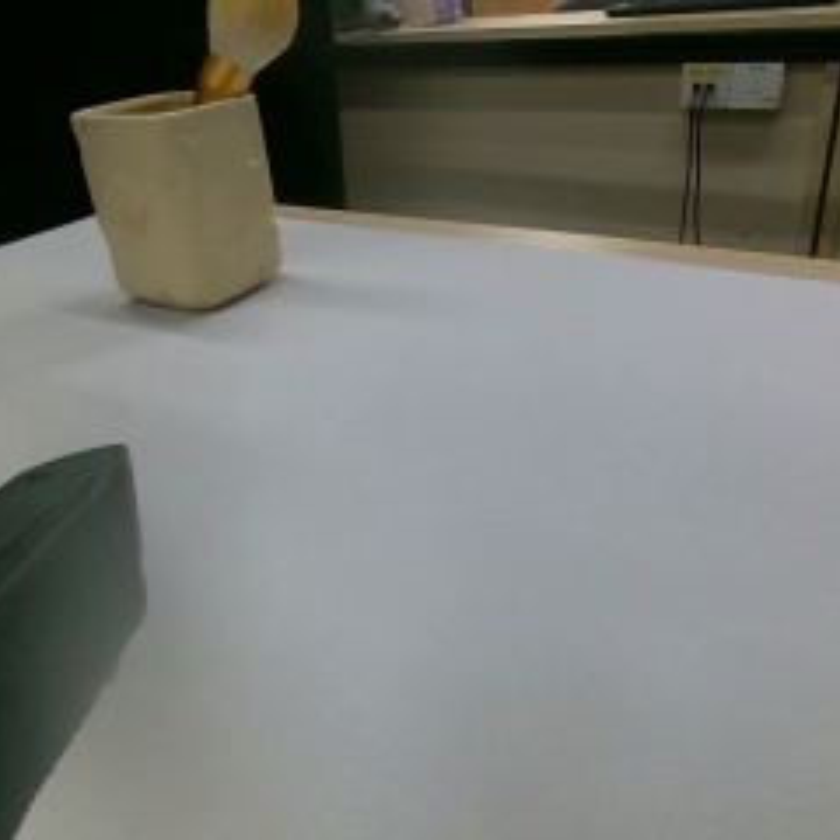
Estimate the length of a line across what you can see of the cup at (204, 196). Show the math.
Actual span ≈ 9.6 cm
Endpoints: (101, 218), (272, 183)
Span in pixels = sqrt((272 - 101)^2 + (218 - 183)^2) = 175 px
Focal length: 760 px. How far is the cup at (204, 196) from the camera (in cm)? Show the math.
Depth = focal length * actual span / span in pixels = 760 * 9.6 / 175 = 41.7 cm
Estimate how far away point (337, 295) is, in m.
0.440
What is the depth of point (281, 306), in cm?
43.3
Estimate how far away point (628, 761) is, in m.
0.169
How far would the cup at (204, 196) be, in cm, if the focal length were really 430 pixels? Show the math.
Depth = focal length * actual span / span in pixels = 430 * 9.6 / 175 = 23.6 cm
